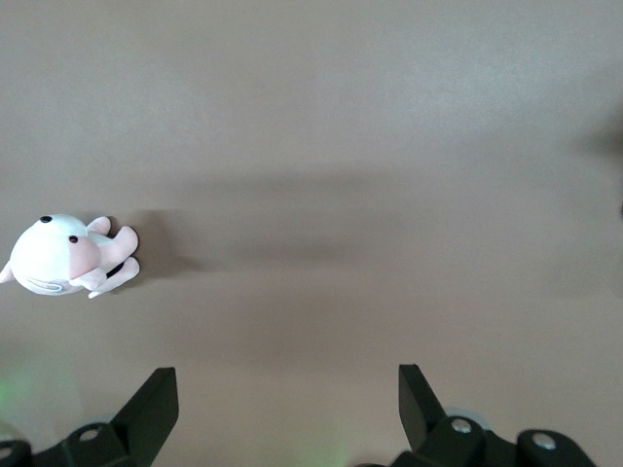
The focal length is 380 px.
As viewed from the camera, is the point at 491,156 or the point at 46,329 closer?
the point at 491,156

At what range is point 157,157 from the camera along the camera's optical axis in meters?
0.591

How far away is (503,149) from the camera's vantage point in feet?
1.582

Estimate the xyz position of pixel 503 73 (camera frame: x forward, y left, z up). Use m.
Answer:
(0.460, -0.234, 0.199)

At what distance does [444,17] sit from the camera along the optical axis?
0.458 metres

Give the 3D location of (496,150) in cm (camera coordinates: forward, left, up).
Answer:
(48.4, -23.7, 11.0)

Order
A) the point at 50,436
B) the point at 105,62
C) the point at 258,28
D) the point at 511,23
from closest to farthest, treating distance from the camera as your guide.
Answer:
1. the point at 511,23
2. the point at 258,28
3. the point at 105,62
4. the point at 50,436

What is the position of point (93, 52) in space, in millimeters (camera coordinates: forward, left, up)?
(568, 335, 279)

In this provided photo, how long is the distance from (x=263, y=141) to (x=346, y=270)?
22.8cm

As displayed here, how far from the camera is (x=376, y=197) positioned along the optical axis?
1.753 feet

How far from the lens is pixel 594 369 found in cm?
53.1

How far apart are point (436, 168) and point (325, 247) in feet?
0.637

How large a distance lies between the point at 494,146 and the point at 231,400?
0.606 metres

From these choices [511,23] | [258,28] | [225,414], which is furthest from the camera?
[225,414]

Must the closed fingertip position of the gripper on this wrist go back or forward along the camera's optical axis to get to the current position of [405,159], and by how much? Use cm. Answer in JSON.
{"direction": "forward", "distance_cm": 34.8}

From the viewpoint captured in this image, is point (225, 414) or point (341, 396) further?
point (225, 414)

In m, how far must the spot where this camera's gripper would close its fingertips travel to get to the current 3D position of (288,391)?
0.540

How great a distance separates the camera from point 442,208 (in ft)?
1.702

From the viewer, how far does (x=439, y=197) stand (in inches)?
20.30

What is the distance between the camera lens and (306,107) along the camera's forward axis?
1.711ft

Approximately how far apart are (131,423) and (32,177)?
0.711 metres

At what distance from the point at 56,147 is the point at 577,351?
0.870 metres

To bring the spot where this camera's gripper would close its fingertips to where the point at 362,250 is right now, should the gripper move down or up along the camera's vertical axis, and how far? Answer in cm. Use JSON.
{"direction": "up", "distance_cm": 3.7}

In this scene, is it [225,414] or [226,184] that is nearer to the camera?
[226,184]

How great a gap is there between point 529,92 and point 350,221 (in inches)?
10.91

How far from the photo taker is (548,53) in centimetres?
44.4

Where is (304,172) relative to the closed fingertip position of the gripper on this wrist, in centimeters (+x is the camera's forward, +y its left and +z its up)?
(38.3, 0.3, 15.0)
